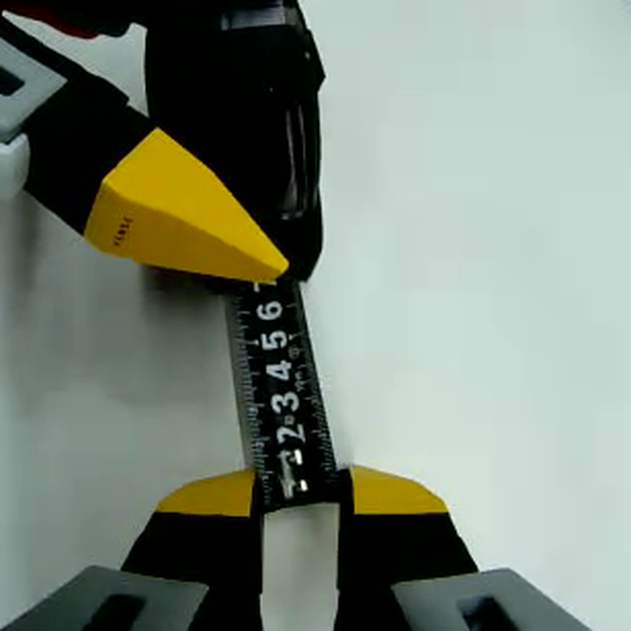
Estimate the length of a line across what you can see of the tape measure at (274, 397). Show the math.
True span ≈ 2.2 cm
Edge pixels: (240, 404), (319, 388)
Span in the image = √((319 - 240)² + (404 - 388)²) = 81 px
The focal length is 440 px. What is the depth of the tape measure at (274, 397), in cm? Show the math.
Depth = focal length × true span / span in the image = 440 × 2.2 / 81 = 12.0 cm
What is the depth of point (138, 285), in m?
0.160
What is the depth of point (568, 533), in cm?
10.8
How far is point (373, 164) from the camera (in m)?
0.180
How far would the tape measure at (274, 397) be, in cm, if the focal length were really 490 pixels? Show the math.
Depth = focal length × true span / span in the image = 490 × 2.2 / 81 = 13.3 cm
